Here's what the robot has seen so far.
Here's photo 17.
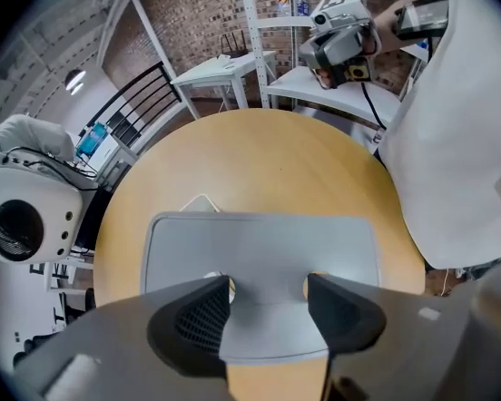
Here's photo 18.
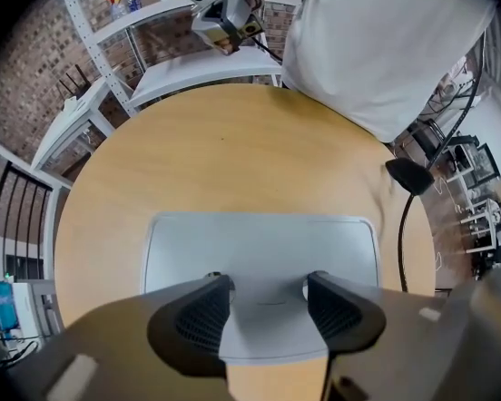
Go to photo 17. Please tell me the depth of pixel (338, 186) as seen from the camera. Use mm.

Judging by eye, pixel (338, 186) is 256 mm from the camera.

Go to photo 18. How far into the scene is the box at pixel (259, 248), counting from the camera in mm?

From where the picture was taken, the box at pixel (259, 248) is about 98 mm away.

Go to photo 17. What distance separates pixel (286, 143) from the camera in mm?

The distance from the camera to pixel (286, 143) is 331 mm.

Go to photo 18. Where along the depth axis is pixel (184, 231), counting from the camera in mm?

The camera sees pixel (184, 231) at a depth of 106 mm.

